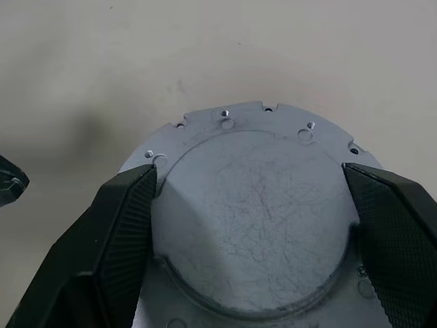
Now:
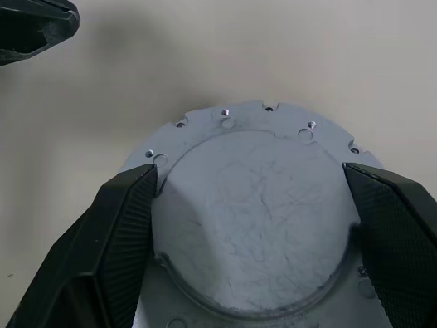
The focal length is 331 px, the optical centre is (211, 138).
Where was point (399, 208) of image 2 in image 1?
on the gripper
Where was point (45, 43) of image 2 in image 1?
moved
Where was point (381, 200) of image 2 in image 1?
on the gripper
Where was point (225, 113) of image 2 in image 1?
moved
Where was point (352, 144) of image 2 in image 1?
on the gripper
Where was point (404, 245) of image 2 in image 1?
on the gripper
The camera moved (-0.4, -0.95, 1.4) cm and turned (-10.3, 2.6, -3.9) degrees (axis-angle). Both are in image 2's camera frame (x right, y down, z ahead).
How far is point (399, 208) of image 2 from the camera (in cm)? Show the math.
In image 1: it moves with the camera, so can't triangulate
Depth by eye ≈ 7.0 cm
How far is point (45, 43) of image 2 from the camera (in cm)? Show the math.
In image 1: it moved, so can't triangulate
Depth by eye ≈ 10.3 cm
